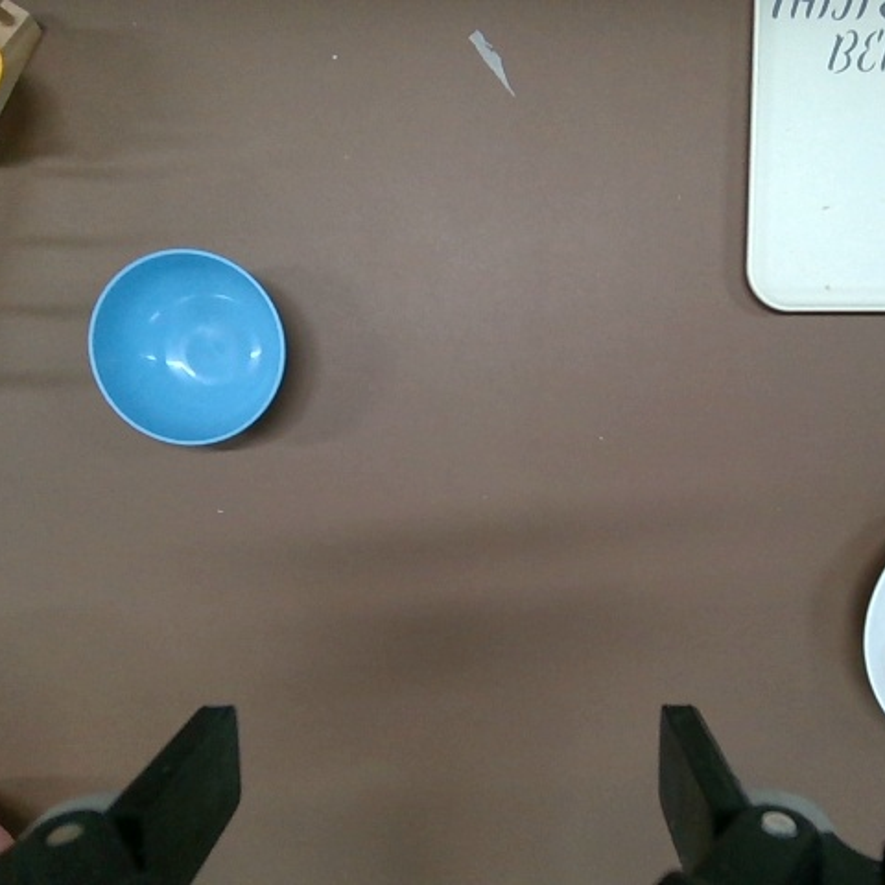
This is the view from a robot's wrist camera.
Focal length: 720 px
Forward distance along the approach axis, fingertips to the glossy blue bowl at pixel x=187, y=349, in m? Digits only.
0.374
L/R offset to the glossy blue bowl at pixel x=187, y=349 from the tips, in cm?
left 22.0
